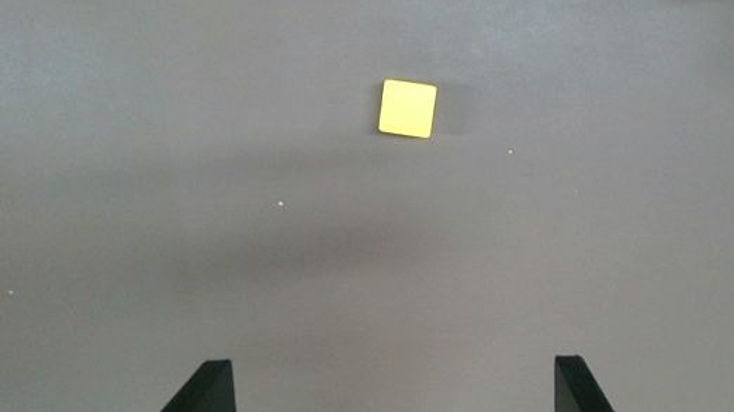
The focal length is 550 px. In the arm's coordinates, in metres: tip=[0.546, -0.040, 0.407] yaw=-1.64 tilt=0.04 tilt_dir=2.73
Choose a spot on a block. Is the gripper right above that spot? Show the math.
Block: pixel (407, 103)
Going straight down, the gripper lands at: (422, 166)
Gap right in the picture ≈ -0.013 m
Gap up in the picture ≈ 0.067 m
Picture right, in the arm's axes = (cos(yaw), sin(yaw)) = (cos(-1.64), sin(-1.64)) = (-0.069, -0.998)
Picture up, in the arm's axes = (-sin(yaw), cos(yaw)) = (0.998, -0.069)
Move = gap right * picture right + gap up * picture up = -0.013 * (-0.069, -0.998) + 0.067 * (0.998, -0.069) = (0.068, 0.008) m
Goal = tip + move = (0.546, -0.040) + (0.068, 0.008) = (0.614, -0.032) m
Length of the move = sqrt(0.068^2 + 0.008^2) = 0.068 m
Lined up (within 0.02 m)? 0.068 >= 0.02, so no
